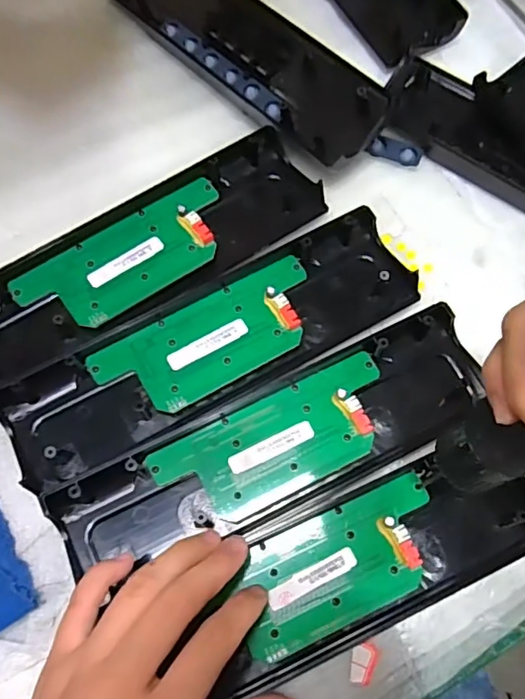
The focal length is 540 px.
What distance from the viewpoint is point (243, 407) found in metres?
0.307

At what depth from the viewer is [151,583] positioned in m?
0.229

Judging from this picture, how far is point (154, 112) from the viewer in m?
0.409

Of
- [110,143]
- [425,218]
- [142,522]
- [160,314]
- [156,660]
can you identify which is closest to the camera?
[156,660]

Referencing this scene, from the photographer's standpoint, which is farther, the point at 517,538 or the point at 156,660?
the point at 517,538

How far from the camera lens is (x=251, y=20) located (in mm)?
411

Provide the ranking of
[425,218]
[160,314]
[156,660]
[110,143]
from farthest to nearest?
[110,143], [425,218], [160,314], [156,660]

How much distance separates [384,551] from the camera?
0.267 meters

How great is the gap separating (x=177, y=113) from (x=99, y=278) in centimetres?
14.6

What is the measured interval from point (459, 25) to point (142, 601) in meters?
0.431

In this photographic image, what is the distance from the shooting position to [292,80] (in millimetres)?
389

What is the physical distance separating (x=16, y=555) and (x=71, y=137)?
28.2 centimetres

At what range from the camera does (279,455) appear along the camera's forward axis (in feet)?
0.960

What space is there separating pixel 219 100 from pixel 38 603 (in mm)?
340

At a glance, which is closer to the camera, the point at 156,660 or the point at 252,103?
the point at 156,660

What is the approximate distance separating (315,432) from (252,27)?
0.971ft

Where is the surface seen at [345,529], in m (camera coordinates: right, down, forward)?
(0.043, 0.095, 0.274)

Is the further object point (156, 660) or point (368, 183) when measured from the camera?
point (368, 183)

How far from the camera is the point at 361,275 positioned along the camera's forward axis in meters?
0.344

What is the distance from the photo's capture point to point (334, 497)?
0.284 m

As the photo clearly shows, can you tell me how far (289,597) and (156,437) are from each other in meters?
0.113

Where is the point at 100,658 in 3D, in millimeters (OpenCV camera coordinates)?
(-66, 126, 213)

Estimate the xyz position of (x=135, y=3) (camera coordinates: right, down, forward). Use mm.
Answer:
(-91, -250, 432)
